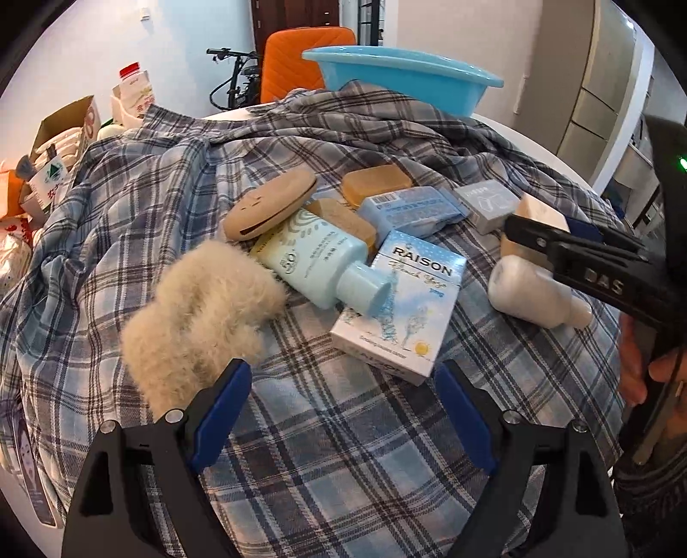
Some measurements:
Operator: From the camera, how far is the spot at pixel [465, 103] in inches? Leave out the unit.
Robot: 9.8
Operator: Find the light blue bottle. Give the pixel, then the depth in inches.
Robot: [318, 262], 5.6 inches
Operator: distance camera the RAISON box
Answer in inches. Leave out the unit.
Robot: 5.7
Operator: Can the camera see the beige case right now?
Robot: yes
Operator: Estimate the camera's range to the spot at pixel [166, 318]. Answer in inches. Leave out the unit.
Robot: 4.3
